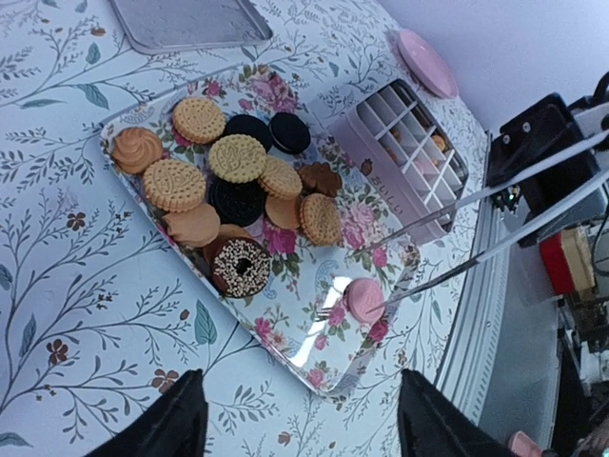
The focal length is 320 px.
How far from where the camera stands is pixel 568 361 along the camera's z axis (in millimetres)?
665

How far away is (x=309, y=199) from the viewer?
28.6 centimetres

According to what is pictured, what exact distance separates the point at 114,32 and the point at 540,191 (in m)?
0.42

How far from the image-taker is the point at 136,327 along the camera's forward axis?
19.2 cm

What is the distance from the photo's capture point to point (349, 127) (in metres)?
0.33

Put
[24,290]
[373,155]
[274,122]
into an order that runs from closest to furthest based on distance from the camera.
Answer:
[24,290], [274,122], [373,155]

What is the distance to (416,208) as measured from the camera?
0.34m

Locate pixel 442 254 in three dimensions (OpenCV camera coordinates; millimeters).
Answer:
(195, 43, 423)

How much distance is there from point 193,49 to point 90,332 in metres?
0.29

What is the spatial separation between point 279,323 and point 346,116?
21.3 centimetres

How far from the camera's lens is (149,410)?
6.6 centimetres

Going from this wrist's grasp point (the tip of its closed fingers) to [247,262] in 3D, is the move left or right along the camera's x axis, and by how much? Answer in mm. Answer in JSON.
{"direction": "left", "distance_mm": 39}

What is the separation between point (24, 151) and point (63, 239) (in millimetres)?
79

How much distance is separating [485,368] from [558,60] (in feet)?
2.47

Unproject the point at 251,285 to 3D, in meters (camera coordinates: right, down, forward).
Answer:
(-0.035, 0.043, 0.224)

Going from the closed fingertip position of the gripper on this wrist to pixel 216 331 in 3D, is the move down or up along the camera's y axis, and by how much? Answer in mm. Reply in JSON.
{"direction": "down", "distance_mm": 27}

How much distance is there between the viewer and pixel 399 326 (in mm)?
329

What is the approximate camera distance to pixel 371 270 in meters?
0.33

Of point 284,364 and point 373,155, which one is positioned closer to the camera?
point 284,364

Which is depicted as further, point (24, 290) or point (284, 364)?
point (284, 364)

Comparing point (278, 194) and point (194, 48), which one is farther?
point (194, 48)

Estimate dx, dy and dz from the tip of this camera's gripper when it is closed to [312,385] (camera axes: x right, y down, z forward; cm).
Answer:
(0.8, 7.5, 14.1)

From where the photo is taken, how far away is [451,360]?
14.18 inches

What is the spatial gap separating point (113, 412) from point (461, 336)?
40.9 cm

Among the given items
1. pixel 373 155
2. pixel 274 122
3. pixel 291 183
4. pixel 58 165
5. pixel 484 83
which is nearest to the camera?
pixel 58 165

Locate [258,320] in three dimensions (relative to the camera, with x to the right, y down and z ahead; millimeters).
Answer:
(-34, 74, 242)

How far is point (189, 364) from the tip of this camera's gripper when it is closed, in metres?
0.14
